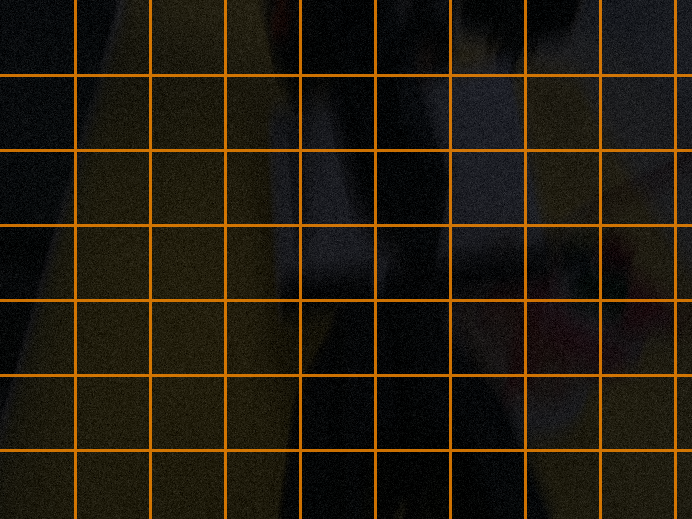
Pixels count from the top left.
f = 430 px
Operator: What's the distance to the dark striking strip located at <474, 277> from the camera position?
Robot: Estimated at 12.5 cm.
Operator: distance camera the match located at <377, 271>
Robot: It's roughly 11.4 cm from the lens.
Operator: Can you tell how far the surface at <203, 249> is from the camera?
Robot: Maybe 22.0 cm.
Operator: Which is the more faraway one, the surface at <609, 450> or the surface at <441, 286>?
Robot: Probably the surface at <609, 450>.
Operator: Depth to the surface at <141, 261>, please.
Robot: Somewhere near 20.5 cm.
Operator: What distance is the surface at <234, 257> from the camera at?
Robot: Around 22.4 cm.
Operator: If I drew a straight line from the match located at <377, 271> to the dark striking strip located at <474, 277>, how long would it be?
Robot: About 3.2 cm apart.
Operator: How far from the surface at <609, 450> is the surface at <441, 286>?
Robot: My estimate is 21.0 cm.
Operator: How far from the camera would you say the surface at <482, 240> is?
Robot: Looks like 12.5 cm.
